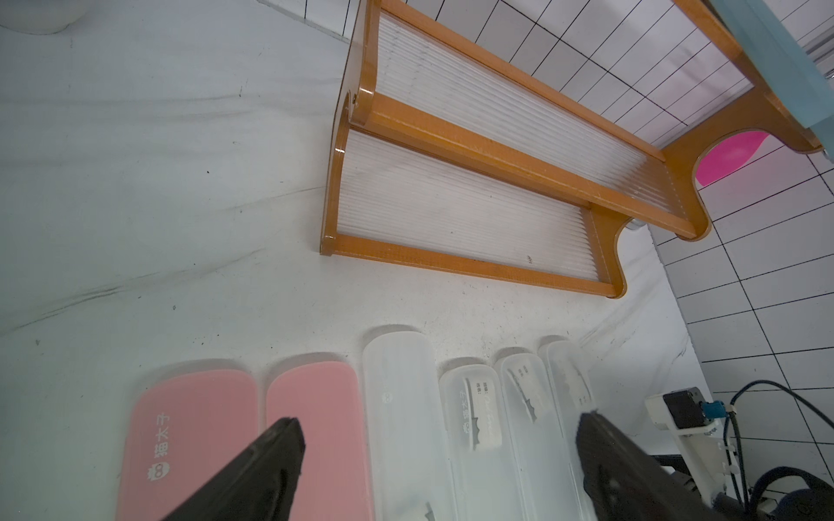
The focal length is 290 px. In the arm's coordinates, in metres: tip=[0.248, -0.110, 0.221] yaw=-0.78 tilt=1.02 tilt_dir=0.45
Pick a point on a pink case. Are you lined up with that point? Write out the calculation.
Pink case: pixel (195, 413)
Going straight down, the gripper lands at: (318, 420)
Offset right in the picture ≈ -0.088 m
Offset up in the picture ≈ 0.005 m
Picture right, in the arm's axes = (cos(yaw), sin(yaw)) = (cos(-0.78), sin(-0.78)) = (0.711, -0.703)
Picture up, in the arm's axes = (-sin(yaw), cos(yaw)) = (0.703, 0.711)
Move = offset right · picture right + offset up · picture up = -0.088 · (0.711, -0.703) + 0.005 · (0.703, 0.711) = (-0.059, 0.065) m
New position = tip + move = (0.248, -0.110) + (-0.059, 0.065) = (0.189, -0.045) m
Distance to move = √((-0.059)² + 0.065²) = 0.088 m
Lined up (within 0.02 m)? 0.088 ≥ 0.02, so no
